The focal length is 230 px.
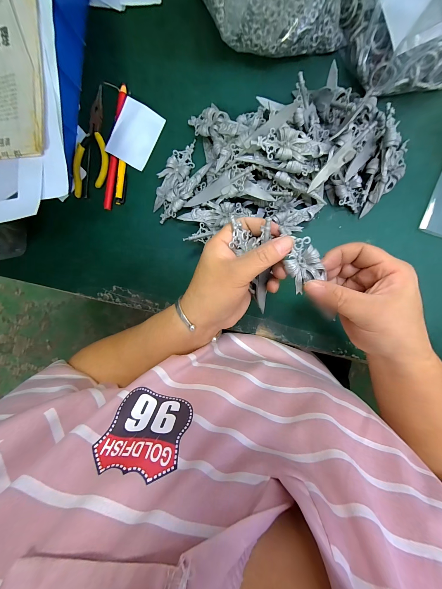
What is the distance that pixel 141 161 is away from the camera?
30.7 cm

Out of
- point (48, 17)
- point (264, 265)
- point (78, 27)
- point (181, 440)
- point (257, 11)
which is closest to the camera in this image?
point (181, 440)

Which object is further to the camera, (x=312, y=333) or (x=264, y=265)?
(x=312, y=333)

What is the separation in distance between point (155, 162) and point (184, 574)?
1.210 feet

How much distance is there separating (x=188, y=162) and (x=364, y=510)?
36.7 cm

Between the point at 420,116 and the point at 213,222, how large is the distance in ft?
0.948

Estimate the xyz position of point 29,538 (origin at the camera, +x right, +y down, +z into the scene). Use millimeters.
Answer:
(-89, 113, 106)

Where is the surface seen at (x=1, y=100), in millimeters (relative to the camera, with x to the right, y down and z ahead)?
(-210, -185, 219)

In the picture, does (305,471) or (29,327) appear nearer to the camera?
(305,471)

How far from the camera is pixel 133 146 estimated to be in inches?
11.95

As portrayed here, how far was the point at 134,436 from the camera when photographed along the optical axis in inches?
6.14

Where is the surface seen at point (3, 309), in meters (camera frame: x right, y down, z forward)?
(-1.130, 0.078, 1.197)

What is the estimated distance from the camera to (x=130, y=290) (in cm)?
32.6

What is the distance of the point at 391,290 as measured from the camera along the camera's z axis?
0.186 meters

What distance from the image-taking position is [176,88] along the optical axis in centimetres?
29.9

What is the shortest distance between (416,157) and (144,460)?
1.399 ft

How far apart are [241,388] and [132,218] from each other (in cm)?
26.1

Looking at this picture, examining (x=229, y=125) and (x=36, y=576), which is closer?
(x=36, y=576)

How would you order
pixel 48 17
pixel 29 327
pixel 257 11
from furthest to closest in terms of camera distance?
pixel 29 327 > pixel 257 11 > pixel 48 17

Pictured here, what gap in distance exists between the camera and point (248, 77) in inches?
11.50

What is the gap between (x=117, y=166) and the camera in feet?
1.008

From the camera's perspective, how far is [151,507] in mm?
126
